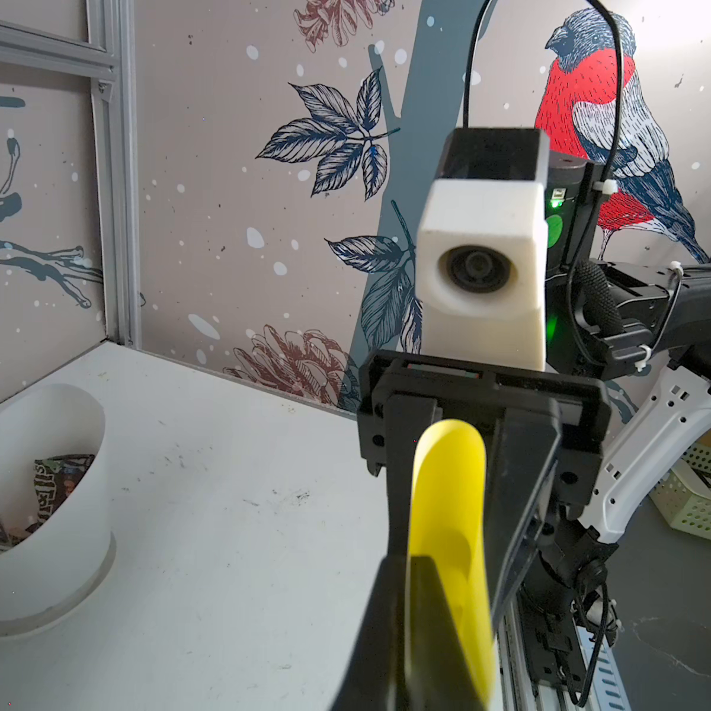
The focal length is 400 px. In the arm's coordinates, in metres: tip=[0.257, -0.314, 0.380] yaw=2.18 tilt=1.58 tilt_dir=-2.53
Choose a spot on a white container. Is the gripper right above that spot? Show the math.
White container: pixel (12, 593)
Going straight down, the gripper lands at: (414, 572)
Error right in the image ≈ -0.261 m
Error up in the image ≈ 0.143 m (measured in the arm's xy plane; from this camera angle, the point appears below the landing spot)
Image right, in the arm's axes = (cos(yaw), sin(yaw)) = (cos(2.18), sin(2.18)) = (-0.572, 0.820)
Image up, in the arm's axes = (-sin(yaw), cos(yaw)) = (-0.820, -0.572)
Move = error right × image right + error up × image up = -0.261 × (-0.572, 0.820) + 0.143 × (-0.820, -0.572) = (0.032, -0.296) m
Goal = tip + move = (0.257, -0.314) + (0.032, -0.296) = (0.289, -0.610) m
Distance to move = √(0.032² + (-0.296)²) = 0.298 m
Lined up (within 0.02 m)? 0.298 ≥ 0.02, so no
